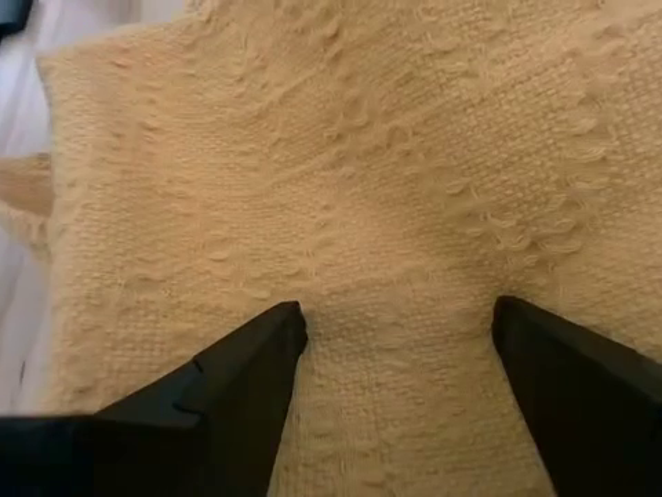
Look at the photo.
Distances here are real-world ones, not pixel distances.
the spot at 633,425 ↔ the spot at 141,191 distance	128 mm
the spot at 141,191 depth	132 mm
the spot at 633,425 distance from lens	59 mm
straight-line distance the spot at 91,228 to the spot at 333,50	83 mm
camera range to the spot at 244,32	143 mm
